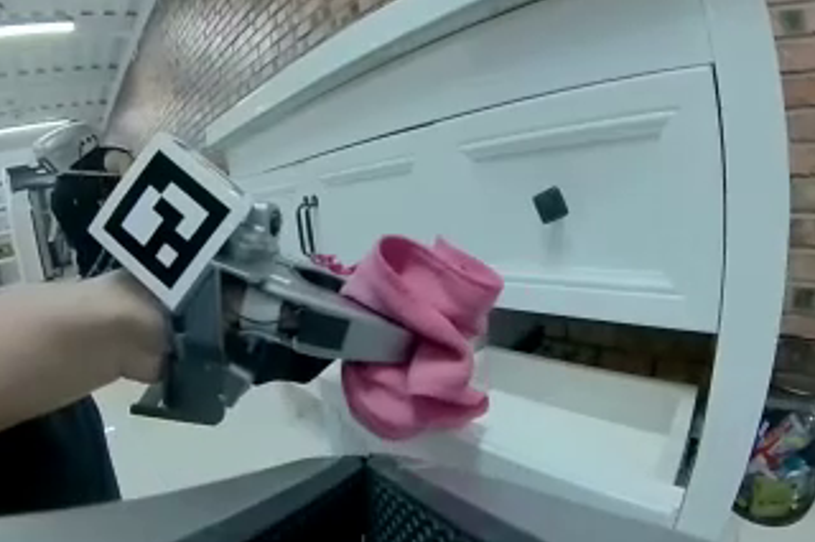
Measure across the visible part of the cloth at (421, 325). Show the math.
True size ≈ 11.4 cm
Edges: (421, 243), (421, 433)
Size in pixels = 433 − 243 = 190 px
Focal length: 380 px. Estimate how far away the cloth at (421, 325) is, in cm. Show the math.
Depth = focal length × true size / size in pixels = 380 × 11.4 / 190 = 22.8 cm
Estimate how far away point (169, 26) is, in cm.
225.7
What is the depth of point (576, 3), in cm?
28.5
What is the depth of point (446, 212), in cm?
45.9
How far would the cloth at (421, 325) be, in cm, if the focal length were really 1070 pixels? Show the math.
Depth = focal length × true size / size in pixels = 1070 × 11.4 / 190 = 64.2 cm
